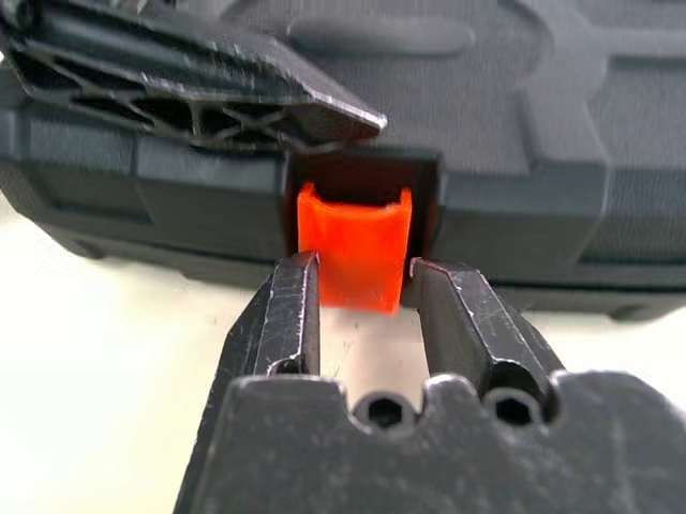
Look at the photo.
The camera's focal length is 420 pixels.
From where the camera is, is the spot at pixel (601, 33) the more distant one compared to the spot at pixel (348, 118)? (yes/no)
Yes
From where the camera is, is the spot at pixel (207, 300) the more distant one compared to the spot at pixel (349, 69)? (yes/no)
Yes
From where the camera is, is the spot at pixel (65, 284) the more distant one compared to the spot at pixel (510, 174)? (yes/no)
Yes
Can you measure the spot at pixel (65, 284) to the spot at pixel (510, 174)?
14.7 centimetres
